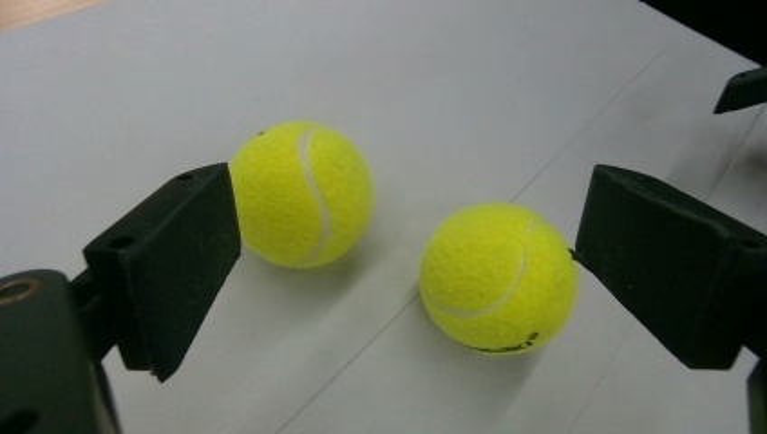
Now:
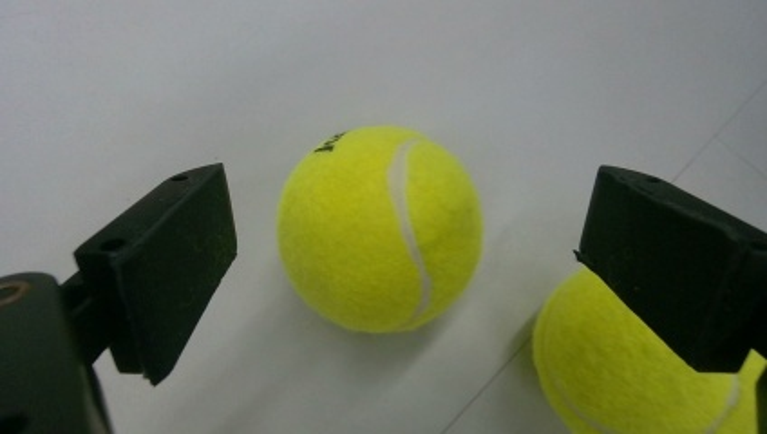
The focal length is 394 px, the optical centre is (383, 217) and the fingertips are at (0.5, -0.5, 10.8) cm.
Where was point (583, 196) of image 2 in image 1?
[467, 188]
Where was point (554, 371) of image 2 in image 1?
[426, 284]
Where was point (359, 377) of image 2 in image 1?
[290, 311]
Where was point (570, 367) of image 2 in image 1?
[432, 275]
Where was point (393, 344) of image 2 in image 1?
[316, 286]
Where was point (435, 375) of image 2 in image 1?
[351, 313]
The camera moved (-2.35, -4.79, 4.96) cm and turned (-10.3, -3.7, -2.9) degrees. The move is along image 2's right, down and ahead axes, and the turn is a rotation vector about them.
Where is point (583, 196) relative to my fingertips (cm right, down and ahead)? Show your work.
Match in image 1: (467, 188)
Lens distortion: small
With the camera's turn undone = (467, 188) rotated by (10.3, 3.7, 2.9) degrees = (500, 119)
Parallax in x = 500 - 583 = -83 px
Pixels from centre = 500 - 383 = 117 px
Depth = (focal length * move right - pixels from centre * move ahead) / parallax = (394 * (-2.35) - 117 * 4.96) / (-83) = (-925.9 - 580.32) / (-83) = -1506.22 / (-83) = 18.1 cm
Right of the camera = (x - centre x) * depth / focal length = (583 - 383) * 18.1 / 394 = 9.2 cm
Down from the camera = (y - centre y) * depth / focal length = (196 - 217) * 18.1 / 394 = -1.0 cm
Offset = (right, down, depth) - fingertips = (9.2, -1.0, 18.1) - (0.5, -0.5, 10.8) = (8.7, -0.5, 7.3) cm
Between the fingers? no
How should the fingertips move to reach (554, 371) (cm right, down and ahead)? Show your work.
Match in image 1: (426, 284)
Lens distortion: small
With the camera's turn undone = (426, 284) rotated by (10.3, 3.7, 2.9) degrees = (450, 216)
Parallax in y = 216 - 371 = -155 px
Pixels from centre = 216 - 217 = -1 px
Depth = (focal length * move down - pixels from centre * move ahead) / parallax = (394 * (-4.79) - (-1) * 4.96) / (-155) = (-1887.26 - (-4.96)) / (-155) = -1882.3 / (-155) = 12.1 cm
Right of the camera = (x - centre x) * depth / focal length = (554 - 383) * 12.1 / 394 = 5.3 cm
Down from the camera = (y - centre y) * depth / focal length = (371 - 217) * 12.1 / 394 = 4.7 cm
Offset = (right, down, depth) - fingertips = (5.3, 4.7, 12.1) - (0.5, -0.5, 10.8) = (4.8, 5.2, 1.3) cm
Between the fingers? no
